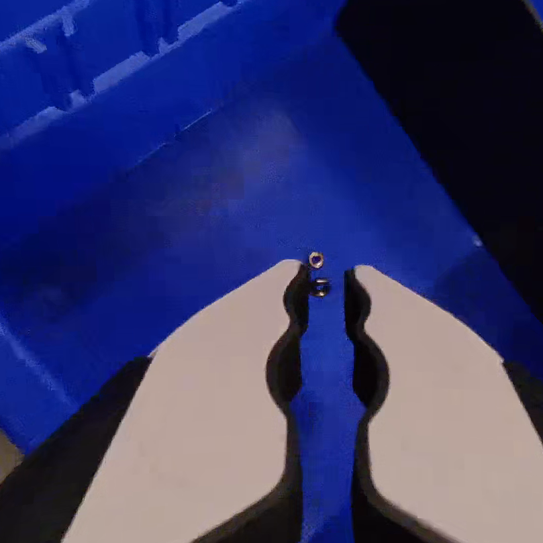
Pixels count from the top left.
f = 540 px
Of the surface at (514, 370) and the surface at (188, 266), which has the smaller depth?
the surface at (514, 370)
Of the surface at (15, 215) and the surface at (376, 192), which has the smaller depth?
the surface at (15, 215)
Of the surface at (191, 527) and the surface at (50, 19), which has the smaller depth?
the surface at (191, 527)
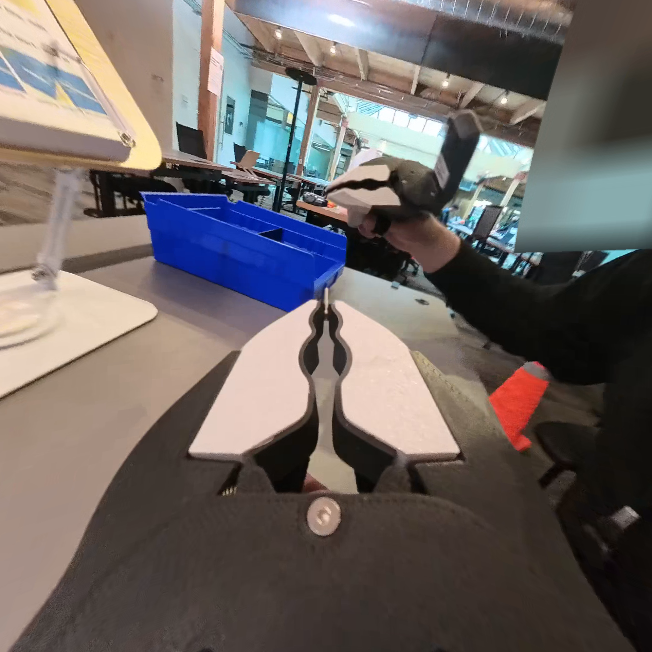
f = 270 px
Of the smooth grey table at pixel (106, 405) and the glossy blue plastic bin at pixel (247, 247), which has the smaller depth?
the smooth grey table
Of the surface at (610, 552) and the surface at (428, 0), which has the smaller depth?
the surface at (610, 552)
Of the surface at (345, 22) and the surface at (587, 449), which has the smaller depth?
the surface at (587, 449)
